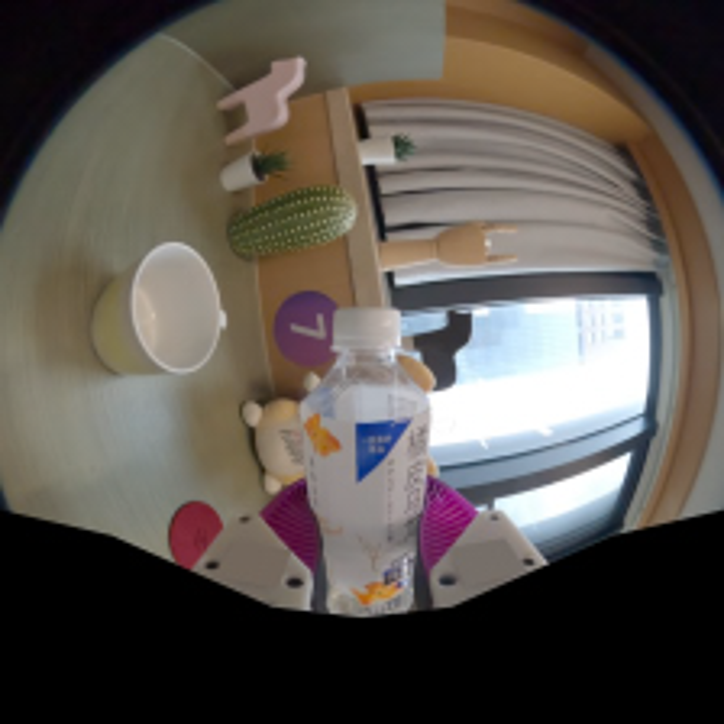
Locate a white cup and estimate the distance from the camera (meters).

(166, 308), 0.196 metres

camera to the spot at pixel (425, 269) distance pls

0.709 metres.

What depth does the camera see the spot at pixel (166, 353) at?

0.191 metres.

